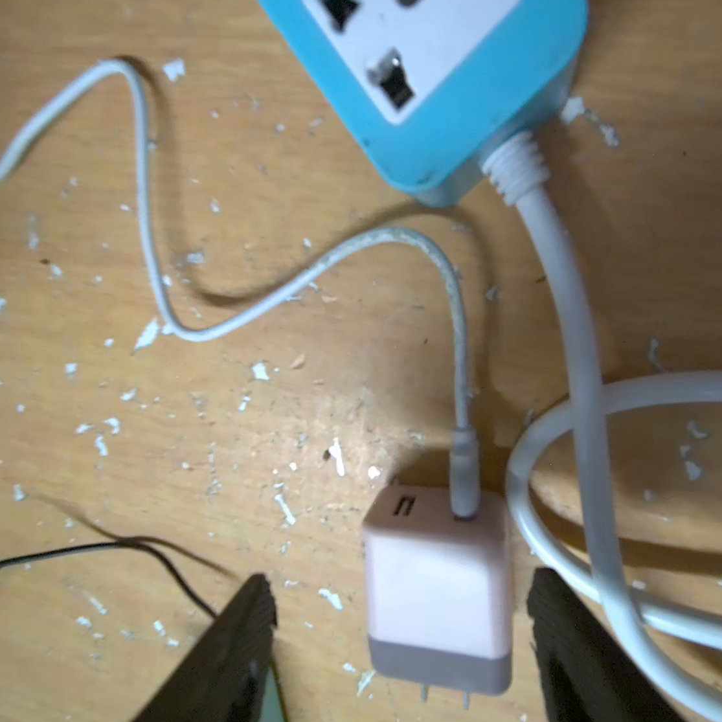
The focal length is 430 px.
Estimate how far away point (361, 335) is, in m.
0.135
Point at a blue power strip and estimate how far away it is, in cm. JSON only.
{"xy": [427, 65], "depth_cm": 8.8}
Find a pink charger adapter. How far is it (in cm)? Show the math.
Position in the image: (437, 607)
Edge pixels: (365, 589), (512, 589)
Apparent size = 512 − 365 = 147 px
Physical size ≈ 3.9 cm
Distance = focal length × physical size / apparent size = 430 × 3.9 / 147 = 11.4 cm
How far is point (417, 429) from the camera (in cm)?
13.6
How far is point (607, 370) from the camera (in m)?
0.118
